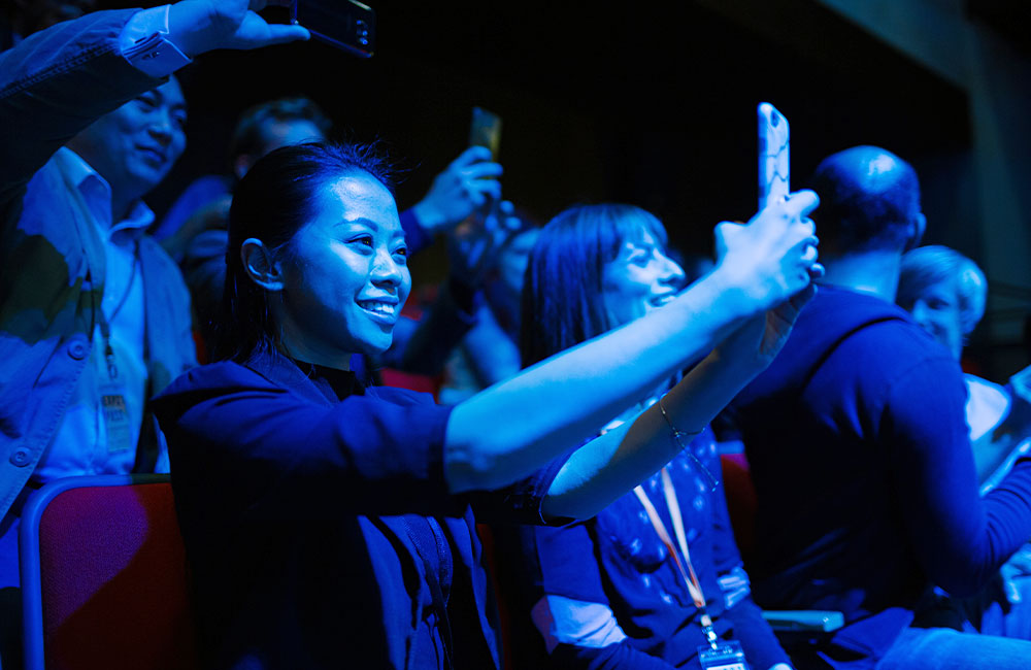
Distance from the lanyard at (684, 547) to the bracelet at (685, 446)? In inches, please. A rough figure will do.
20 inches
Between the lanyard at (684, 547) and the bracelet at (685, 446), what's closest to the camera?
the bracelet
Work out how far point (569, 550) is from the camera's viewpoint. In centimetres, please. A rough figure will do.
196 centimetres
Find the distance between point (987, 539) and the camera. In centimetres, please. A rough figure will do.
200 centimetres
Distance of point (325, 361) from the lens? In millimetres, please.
1662 millimetres
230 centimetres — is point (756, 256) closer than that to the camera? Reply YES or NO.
YES
